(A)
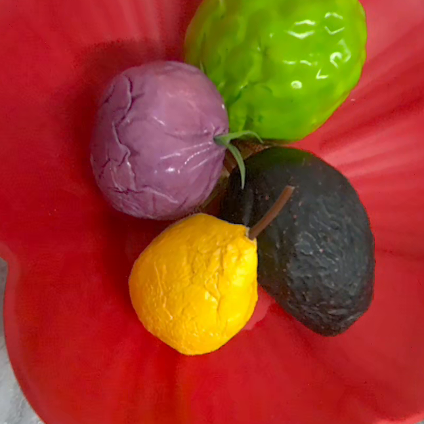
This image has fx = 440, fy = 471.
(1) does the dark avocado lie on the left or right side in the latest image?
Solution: right
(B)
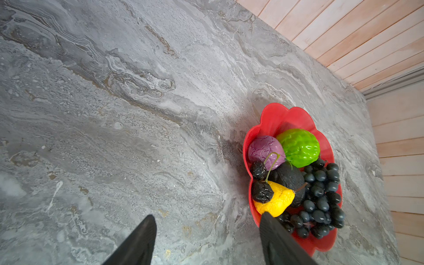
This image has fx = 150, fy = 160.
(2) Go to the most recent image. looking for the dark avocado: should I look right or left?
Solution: right
